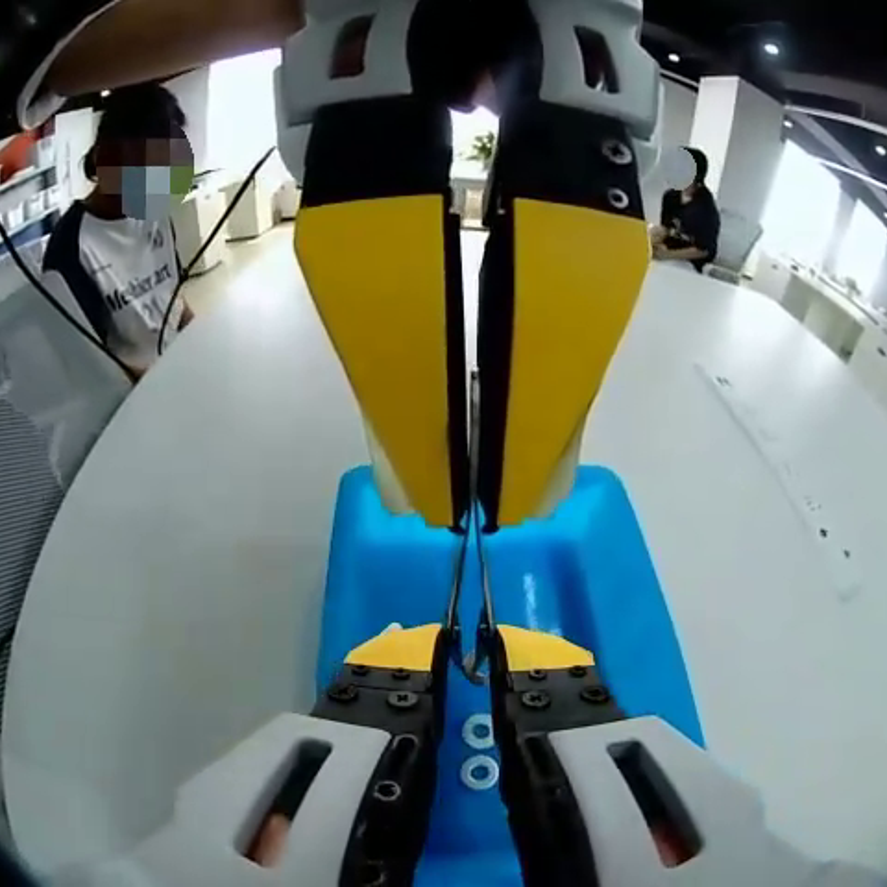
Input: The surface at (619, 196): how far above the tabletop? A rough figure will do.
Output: roughly 7 in
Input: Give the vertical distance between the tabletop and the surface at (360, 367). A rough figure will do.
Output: roughly 6 in
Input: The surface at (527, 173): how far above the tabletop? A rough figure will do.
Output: roughly 7 in
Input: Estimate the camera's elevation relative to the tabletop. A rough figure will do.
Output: roughly 7 in
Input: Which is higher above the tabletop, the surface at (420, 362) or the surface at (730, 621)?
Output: the surface at (420, 362)
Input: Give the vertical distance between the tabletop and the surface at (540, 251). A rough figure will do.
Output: roughly 6 in
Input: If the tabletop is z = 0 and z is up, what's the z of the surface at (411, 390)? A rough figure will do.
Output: roughly 6 in
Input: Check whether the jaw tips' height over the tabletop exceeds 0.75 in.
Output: yes
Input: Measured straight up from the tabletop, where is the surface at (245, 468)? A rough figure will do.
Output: roughly 0 in
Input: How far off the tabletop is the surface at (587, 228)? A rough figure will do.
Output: roughly 6 in
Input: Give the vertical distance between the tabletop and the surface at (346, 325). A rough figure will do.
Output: roughly 6 in
